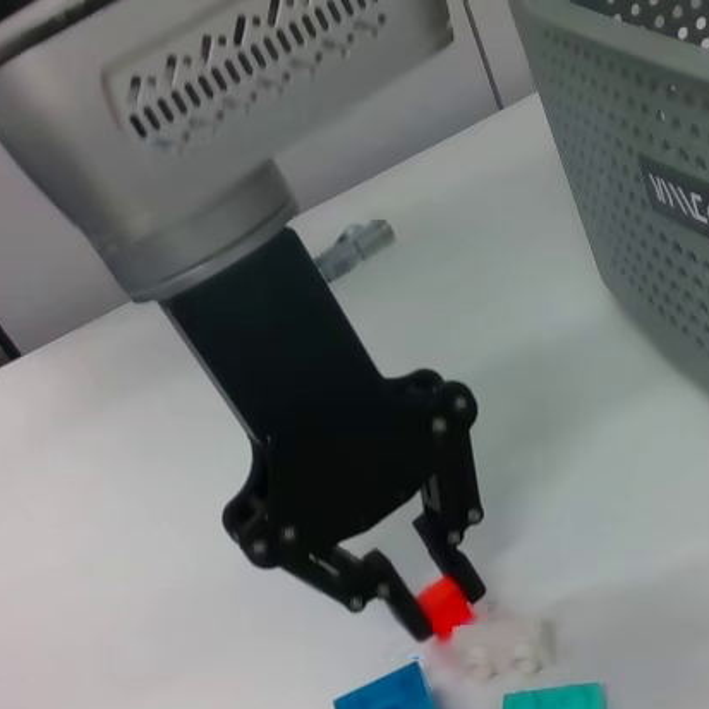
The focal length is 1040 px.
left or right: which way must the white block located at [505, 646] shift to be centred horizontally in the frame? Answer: Left.
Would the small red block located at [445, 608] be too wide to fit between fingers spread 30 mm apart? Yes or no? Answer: No.
